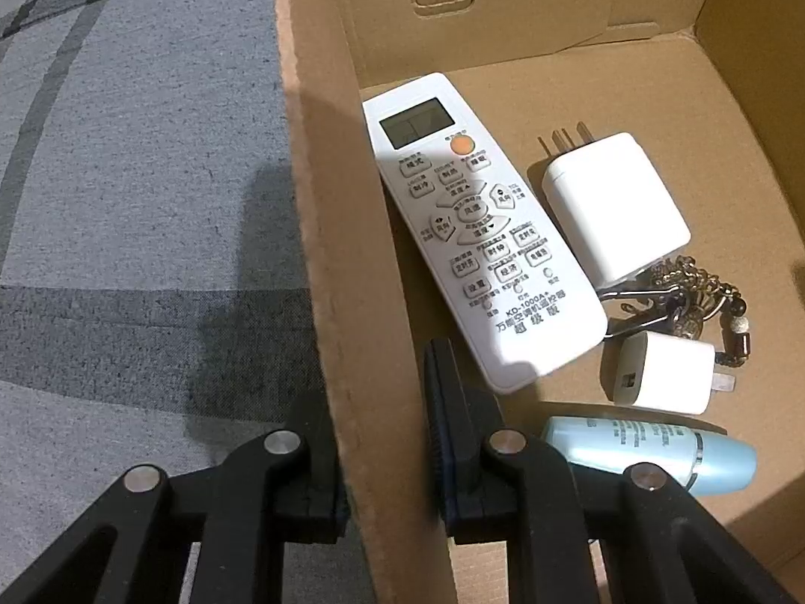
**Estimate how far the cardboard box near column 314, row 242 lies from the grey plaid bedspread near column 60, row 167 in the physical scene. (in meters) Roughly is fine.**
~0.24 m.

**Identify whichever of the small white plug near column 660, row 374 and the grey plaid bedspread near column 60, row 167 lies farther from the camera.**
The grey plaid bedspread.

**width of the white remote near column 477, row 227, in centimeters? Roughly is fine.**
~5 cm.

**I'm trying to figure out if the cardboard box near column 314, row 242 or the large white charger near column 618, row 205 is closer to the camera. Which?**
The cardboard box.

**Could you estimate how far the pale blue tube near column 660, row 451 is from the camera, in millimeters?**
~122 mm.

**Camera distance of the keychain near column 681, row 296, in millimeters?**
~156 mm.

